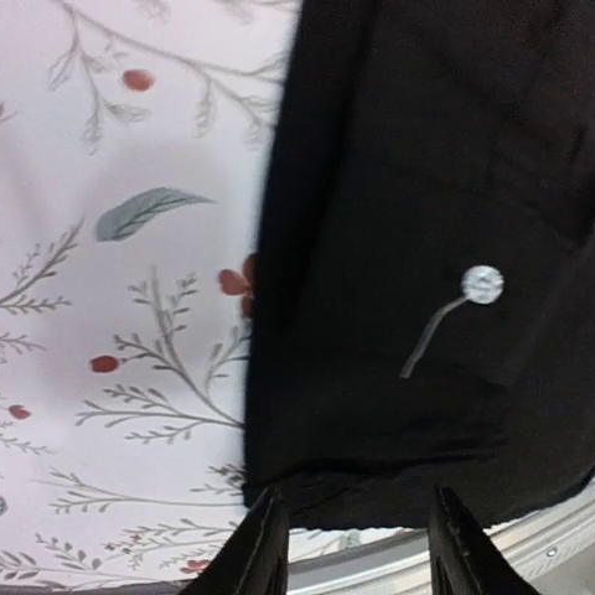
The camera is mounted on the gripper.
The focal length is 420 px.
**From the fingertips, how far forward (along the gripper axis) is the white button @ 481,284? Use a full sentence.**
Looking down the gripper's axis, the fingertips are behind the white button @ 481,284 by 5.1 cm.

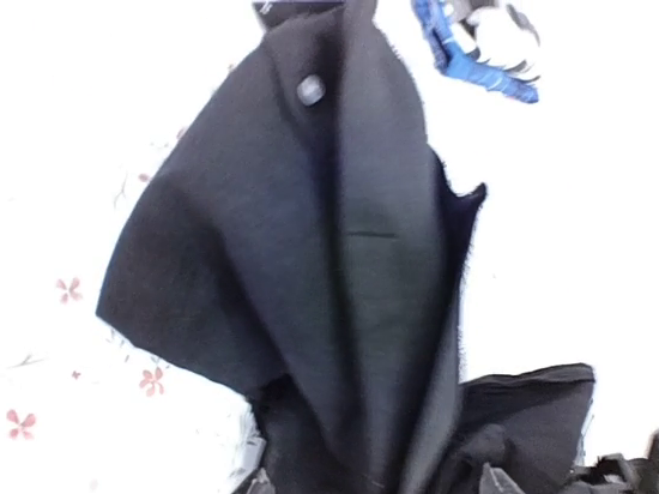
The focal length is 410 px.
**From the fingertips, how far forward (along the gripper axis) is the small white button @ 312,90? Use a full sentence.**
Looking down the gripper's axis, the fingertips are behind the small white button @ 312,90 by 11.8 cm.

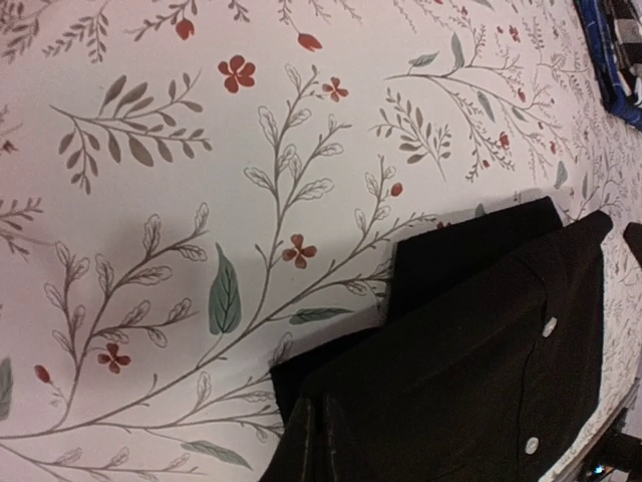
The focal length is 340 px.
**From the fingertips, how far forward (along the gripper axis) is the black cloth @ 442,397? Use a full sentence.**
Looking down the gripper's axis, the fingertips are behind the black cloth @ 442,397 by 3.8 cm.

